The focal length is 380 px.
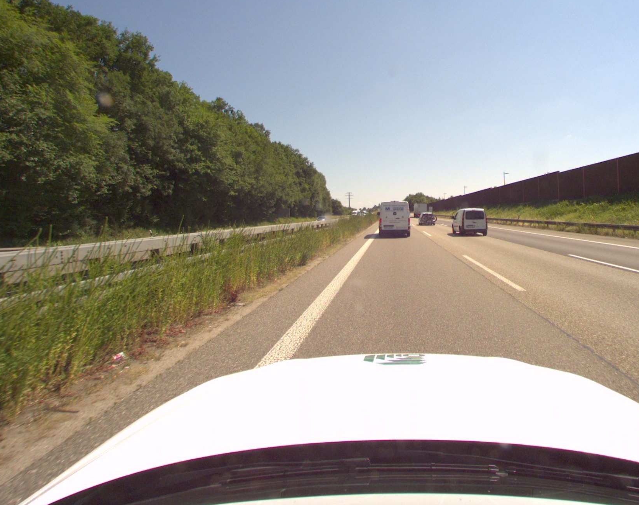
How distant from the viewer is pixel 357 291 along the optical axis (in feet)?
24.4

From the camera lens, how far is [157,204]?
159ft

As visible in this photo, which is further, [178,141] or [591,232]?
[178,141]

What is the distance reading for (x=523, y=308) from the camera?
560 cm

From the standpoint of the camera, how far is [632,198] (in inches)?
1009

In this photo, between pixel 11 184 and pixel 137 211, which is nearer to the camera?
pixel 11 184

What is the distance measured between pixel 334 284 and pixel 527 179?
178 feet

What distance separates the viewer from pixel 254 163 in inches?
2592

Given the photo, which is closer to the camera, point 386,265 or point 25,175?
point 386,265

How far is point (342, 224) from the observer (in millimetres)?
23006

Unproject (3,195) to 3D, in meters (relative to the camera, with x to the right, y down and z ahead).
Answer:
(-19.79, -3.89, 28.26)

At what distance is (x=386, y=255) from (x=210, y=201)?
48.1 m

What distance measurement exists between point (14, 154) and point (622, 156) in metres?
45.1

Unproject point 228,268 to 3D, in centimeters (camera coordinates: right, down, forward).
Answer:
(-166, 27, 783)

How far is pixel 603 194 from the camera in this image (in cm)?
3230

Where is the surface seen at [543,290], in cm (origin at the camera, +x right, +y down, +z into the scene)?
(428, 75, 664)

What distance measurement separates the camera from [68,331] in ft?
13.6

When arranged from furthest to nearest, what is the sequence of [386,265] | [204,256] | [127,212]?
[127,212] > [386,265] > [204,256]

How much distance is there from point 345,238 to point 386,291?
14.9 metres

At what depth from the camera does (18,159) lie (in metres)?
28.4

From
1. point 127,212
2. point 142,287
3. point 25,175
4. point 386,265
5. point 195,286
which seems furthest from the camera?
point 127,212

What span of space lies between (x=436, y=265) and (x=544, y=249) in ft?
21.7

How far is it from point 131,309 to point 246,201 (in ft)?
201
